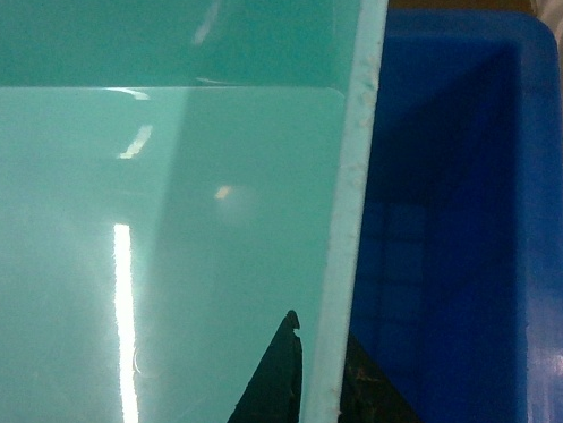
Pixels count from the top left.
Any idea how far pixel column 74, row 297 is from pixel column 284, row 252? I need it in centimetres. 7.8 centimetres
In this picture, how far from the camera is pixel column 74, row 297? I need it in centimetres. 16.1 centimetres
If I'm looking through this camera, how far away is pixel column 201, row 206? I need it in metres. 0.163 metres
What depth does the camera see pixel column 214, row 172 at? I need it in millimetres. 165 millimetres
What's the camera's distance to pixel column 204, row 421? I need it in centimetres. 14.4 centimetres
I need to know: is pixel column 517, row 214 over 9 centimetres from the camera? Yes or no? yes
